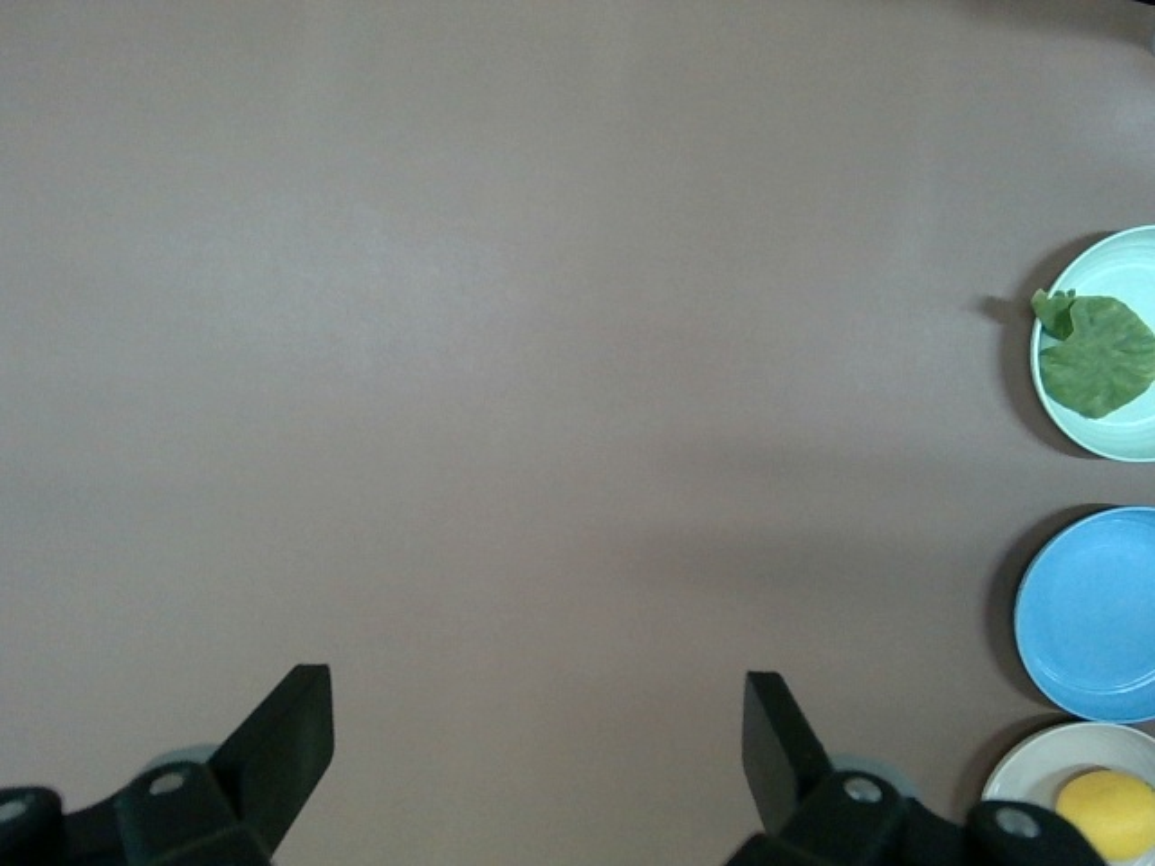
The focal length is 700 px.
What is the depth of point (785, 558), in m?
0.627
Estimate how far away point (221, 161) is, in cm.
58.5
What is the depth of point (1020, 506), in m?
0.625
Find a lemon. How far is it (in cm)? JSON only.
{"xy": [1108, 803], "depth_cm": 63.0}
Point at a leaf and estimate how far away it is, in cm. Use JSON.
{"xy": [1101, 368], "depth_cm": 60.1}
